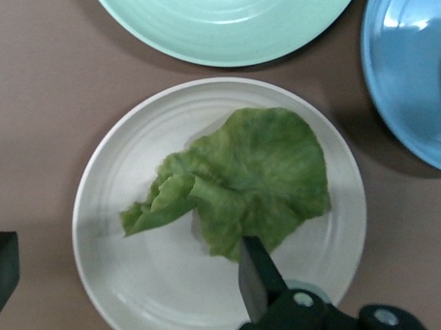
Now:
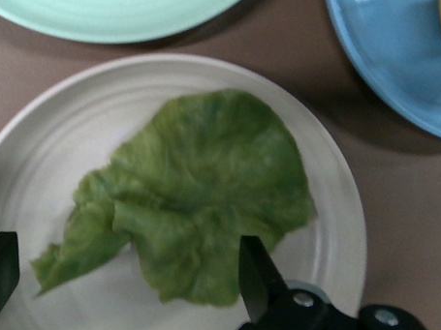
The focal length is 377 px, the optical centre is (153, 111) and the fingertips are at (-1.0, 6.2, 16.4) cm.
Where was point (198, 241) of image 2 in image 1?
[243, 214]
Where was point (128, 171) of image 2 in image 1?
[201, 157]
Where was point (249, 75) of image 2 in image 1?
[298, 100]
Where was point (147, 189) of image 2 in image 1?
[211, 171]
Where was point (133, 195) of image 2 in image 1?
[200, 174]
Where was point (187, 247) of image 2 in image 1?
[236, 217]
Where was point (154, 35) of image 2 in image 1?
[238, 64]
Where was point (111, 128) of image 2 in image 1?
[192, 124]
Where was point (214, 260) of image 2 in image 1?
[252, 230]
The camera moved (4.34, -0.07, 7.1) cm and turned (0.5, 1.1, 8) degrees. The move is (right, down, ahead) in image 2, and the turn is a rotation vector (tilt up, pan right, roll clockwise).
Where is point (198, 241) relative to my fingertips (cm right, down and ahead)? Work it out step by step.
In image 1: (243, 214)
Lens distortion: small
Corrected for the turn = (243, 214) rotated by (-0.5, -1.1, -8) degrees = (249, 204)
Shift in x = 249 - 198 = 51 px
Pixels from centre = 249 - 153 = 96 px
Depth = (focal length * move right - pixels from centre * move ahead) / shift = (377 * 4.34 - 96 * 7.1) / 51 = (1636.18 - 681.6) / 51 = 954.58 / 51 = 18.7 cm
Right of the camera = (x - centre x) * depth / focal length = (198 - 153) * 18.7 / 377 = 2.2 cm
Down from the camera = (y - centre y) * depth / focal length = (241 - 111) * 18.7 / 377 = 6.4 cm
Offset = (right, down, depth) - fingertips = (2.2, 6.4, 18.7) - (-1.0, 6.2, 16.4) = (3.2, 0.2, 2.3) cm
Between the fingers? no
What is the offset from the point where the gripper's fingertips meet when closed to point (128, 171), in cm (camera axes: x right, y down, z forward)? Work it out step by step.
In image 1: (201, 157)
Lens distortion: small
Corrected for the turn = (201, 157) rotated by (-0.5, -1.1, -8) degrees = (200, 154)
Shift in x = 200 - 128 = 72 px
Pixels from centre = 200 - 153 = 47 px
Depth = (focal length * move right - pixels from centre * move ahead) / shift = (377 * 4.34 - 47 * 7.1) / 72 = (1636.18 - 333.7) / 72 = 1302.48 / 72 = 18.1 cm
Right of the camera = (x - centre x) * depth / focal length = (128 - 153) * 18.1 / 377 = -1.2 cm
Down from the camera = (y - centre y) * depth / focal length = (171 - 111) * 18.1 / 377 = 2.9 cm
Offset = (right, down, depth) - fingertips = (-1.2, 2.9, 18.1) - (-1.0, 6.2, 16.4) = (-0.2, -3.3, 1.7) cm
Between the fingers? no
